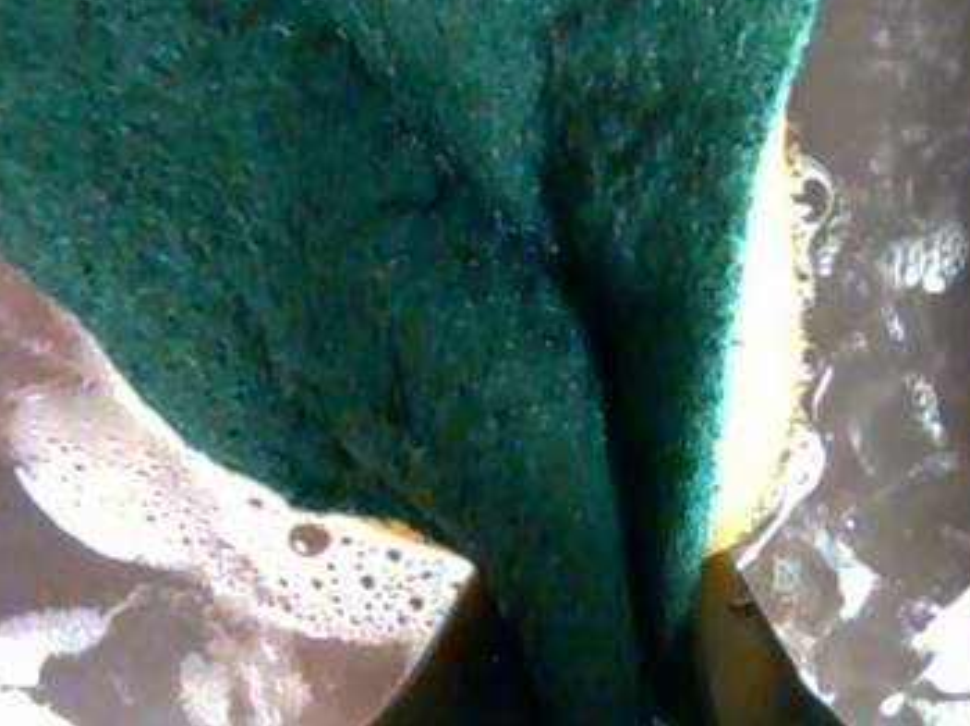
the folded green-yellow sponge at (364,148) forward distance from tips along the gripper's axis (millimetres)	16
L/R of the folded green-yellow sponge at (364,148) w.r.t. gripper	left
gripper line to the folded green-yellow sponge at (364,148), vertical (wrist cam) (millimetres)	up by 39
